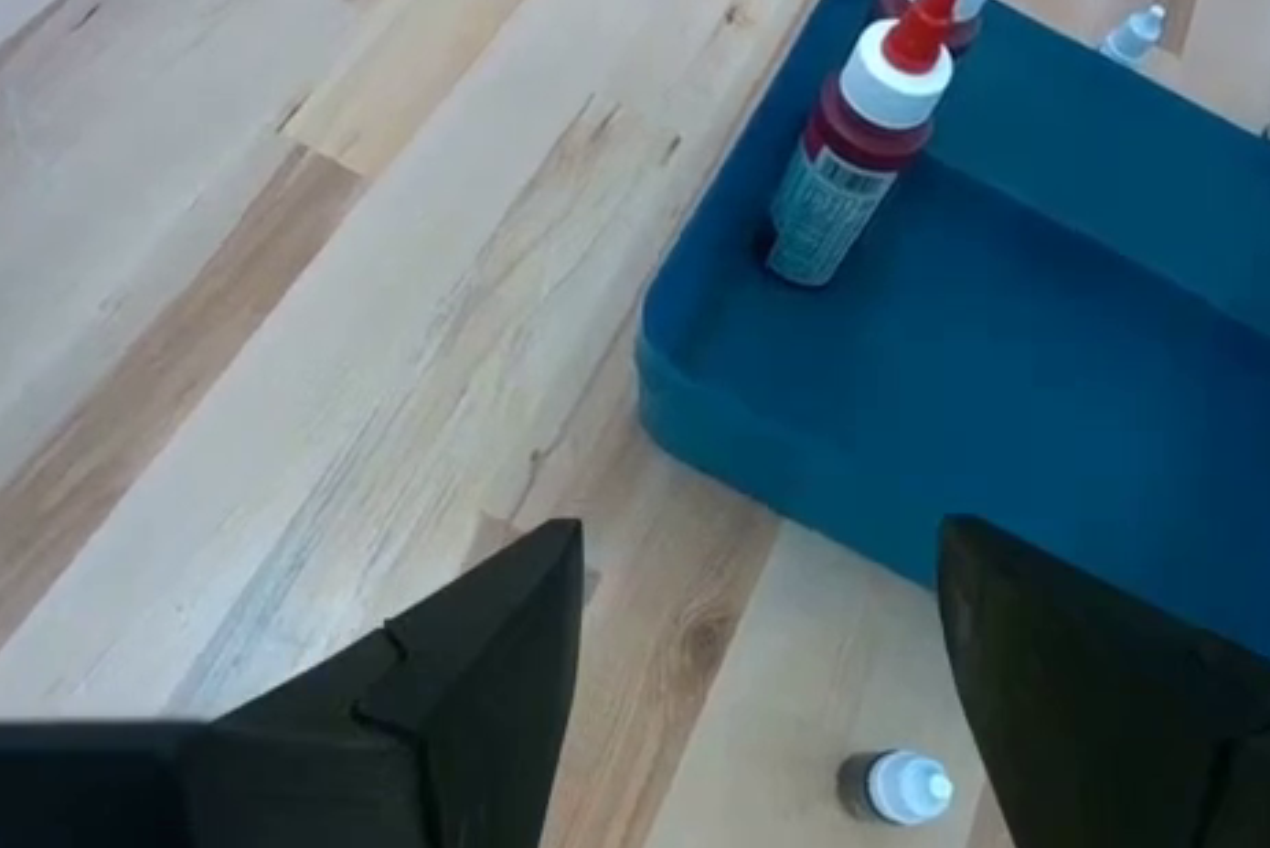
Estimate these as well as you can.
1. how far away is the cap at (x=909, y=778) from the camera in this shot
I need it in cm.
22.5
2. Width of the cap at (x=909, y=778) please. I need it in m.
0.022
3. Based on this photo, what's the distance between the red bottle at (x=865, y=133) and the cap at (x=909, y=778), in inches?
6.9
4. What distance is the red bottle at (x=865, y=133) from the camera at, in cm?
25.2
